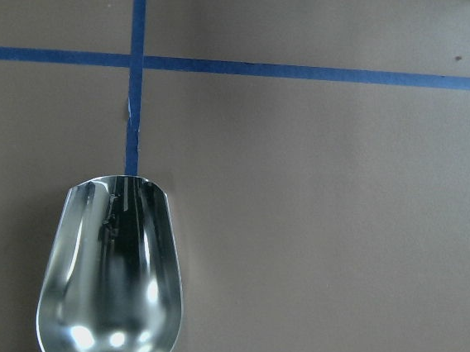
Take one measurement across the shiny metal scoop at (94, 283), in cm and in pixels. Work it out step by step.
True size ≈ 9.5 cm
Edges: (43, 283), (180, 283)
Apparent size = 180 - 43 = 137 px
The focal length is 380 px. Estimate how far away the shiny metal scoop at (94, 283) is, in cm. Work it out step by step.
Depth = focal length × true size / apparent size = 380 × 9.5 / 137 = 26.4 cm
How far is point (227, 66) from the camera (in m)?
0.304
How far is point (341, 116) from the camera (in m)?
0.311
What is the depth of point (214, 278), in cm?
30.7
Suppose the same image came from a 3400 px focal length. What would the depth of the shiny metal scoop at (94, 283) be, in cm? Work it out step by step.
Depth = focal length × true size / apparent size = 3400 × 9.5 / 137 = 235.8 cm
